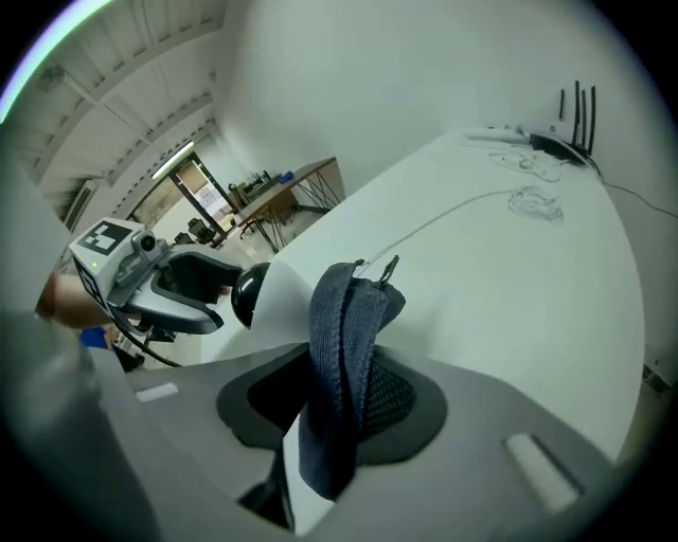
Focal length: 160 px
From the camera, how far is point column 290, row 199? 243.4 centimeters
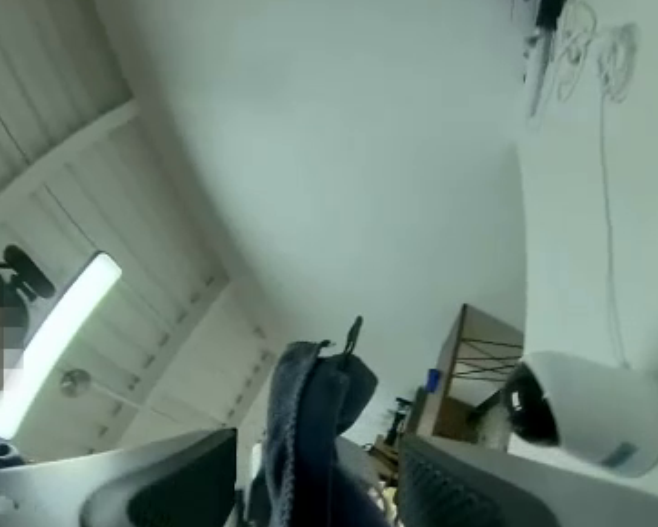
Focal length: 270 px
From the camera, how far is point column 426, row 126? 89.7 centimeters
